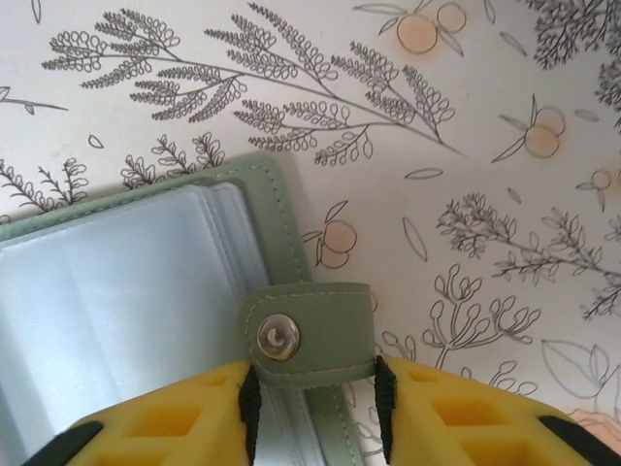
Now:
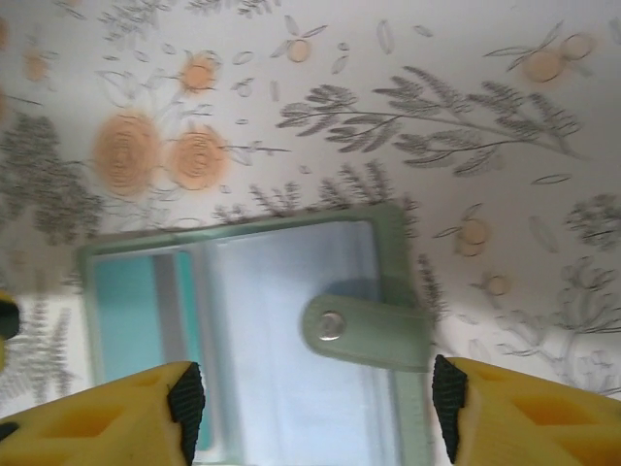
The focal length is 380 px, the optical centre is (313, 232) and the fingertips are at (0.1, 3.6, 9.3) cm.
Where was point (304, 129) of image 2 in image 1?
[92, 77]
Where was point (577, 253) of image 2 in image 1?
[448, 261]
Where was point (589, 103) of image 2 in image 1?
[462, 87]
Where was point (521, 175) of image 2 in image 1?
[393, 166]
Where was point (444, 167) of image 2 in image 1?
[303, 151]
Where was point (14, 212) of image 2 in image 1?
out of view
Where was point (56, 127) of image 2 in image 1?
out of view
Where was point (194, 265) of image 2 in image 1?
out of view
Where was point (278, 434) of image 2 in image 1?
out of view
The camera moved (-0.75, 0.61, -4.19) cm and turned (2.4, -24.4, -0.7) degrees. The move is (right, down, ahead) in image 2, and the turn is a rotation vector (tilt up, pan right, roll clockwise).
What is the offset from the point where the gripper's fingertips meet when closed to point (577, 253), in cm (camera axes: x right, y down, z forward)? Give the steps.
Same point in image 1: (448, 261)
Lens distortion: small
Without the rotation = (448, 261) rotated by (-2.4, 24.4, 0.7) degrees = (680, 292)
Disparity in x = 680 - 577 = 103 px
Pixels from centre = 680 - 313 = 367 px
Depth = (focal length · move right - pixels from centre · move ahead) / disparity = (380 · (-0.75) - 367 · (-4.19)) / 103 = (-285 - (-1537.73)) / 103 = 1252.73 / 103 = 12.2 cm
Right of the camera = (x - centre x) · depth / focal length = (577 - 313) · 12.2 / 380 = 8.5 cm
Down from the camera = (y - centre y) · depth / focal length = (253 - 232) · 12.2 / 380 = 0.7 cm
From the fingertips = (right, down, depth) - fingertips = (8.5, 0.7, 12.2) - (0.1, 3.6, 9.3) = (8.4, -2.9, 2.9) cm
If I closed now, would that point be between the fingertips? no
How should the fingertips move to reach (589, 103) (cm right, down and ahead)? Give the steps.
Same point in image 1: (462, 87)
Lens distortion: small
Without the rotation = (462, 87) rotated by (-2.4, 24.4, 0.7) degrees = (701, 64)
Disparity in x = 701 - 589 = 112 px
Pixels from centre = 701 - 313 = 388 px
Depth = (focal length · move right - pixels from centre · move ahead) / disparity = (380 · (-0.75) - 388 · (-4.19)) / 112 = (-285 - (-1625.72)) / 112 = 1340.72 / 112 = 12.0 cm
Right of the camera = (x - centre x) · depth / focal length = (589 - 313) · 12.0 / 380 = 8.7 cm
Down from the camera = (y - centre y) · depth / focal length = (103 - 232) · 12.0 / 380 = -4.1 cm
From the fingertips = (right, down, depth) - fingertips = (8.7, -4.1, 12.0) - (0.1, 3.6, 9.3) = (8.6, -7.7, 2.7) cm
If I closed now, would that point be between the fingertips? no
